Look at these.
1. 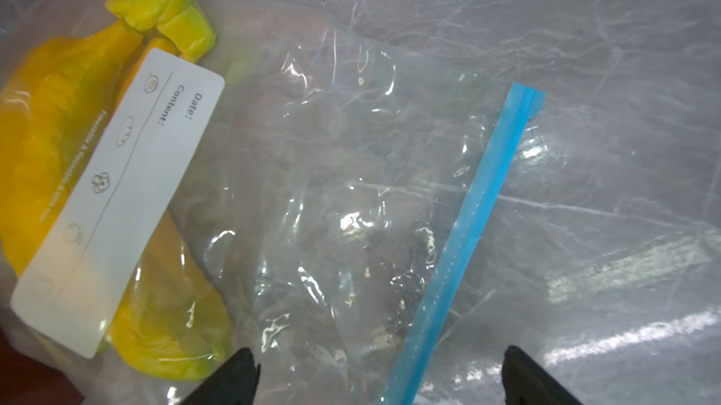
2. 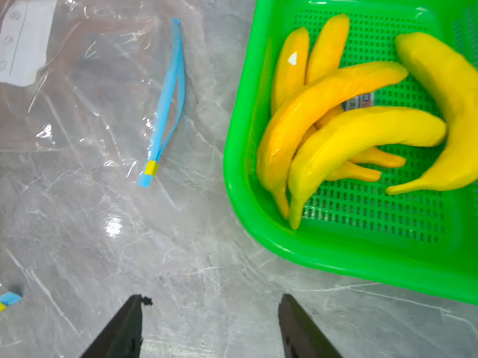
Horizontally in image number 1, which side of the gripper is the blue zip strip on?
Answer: right
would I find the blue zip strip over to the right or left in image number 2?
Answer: left
